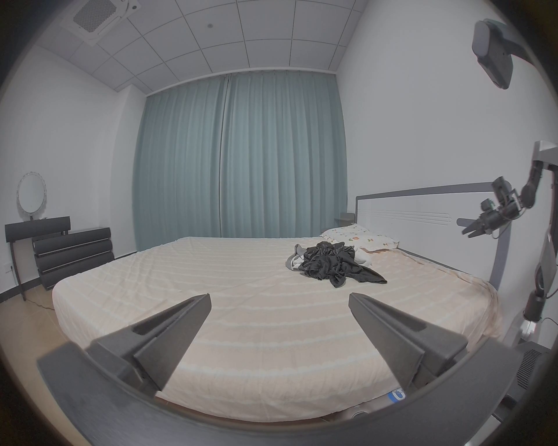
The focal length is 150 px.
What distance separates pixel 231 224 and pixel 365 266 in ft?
5.474

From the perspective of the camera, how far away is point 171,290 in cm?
50.0

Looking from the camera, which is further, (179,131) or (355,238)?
(179,131)

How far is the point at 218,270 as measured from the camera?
2.464 ft

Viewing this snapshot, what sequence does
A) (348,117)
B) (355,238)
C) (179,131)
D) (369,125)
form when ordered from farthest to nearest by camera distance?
(179,131), (348,117), (369,125), (355,238)

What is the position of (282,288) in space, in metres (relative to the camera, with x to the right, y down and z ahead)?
(0.020, 0.266, 0.583)

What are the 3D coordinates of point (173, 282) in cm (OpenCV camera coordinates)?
(-47.0, 26.8, 57.1)

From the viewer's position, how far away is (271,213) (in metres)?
1.942

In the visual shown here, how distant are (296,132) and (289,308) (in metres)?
2.055

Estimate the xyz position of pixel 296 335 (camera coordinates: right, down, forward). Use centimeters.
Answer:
(4.8, 29.4, 33.6)

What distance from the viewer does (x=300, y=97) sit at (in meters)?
1.778

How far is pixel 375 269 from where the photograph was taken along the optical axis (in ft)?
2.316

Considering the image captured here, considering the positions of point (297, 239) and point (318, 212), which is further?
point (318, 212)

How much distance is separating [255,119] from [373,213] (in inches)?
74.15

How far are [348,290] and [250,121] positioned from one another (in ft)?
7.202

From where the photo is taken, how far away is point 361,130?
4.595 ft

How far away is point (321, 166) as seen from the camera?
6.247ft

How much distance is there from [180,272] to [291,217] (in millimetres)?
1482

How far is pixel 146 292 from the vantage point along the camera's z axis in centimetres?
45.2

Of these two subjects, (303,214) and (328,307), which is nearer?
(328,307)

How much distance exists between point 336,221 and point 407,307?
68.09 inches

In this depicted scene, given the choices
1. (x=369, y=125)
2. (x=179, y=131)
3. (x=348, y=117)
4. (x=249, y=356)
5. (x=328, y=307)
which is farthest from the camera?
(x=179, y=131)

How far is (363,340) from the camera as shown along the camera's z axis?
28.8cm
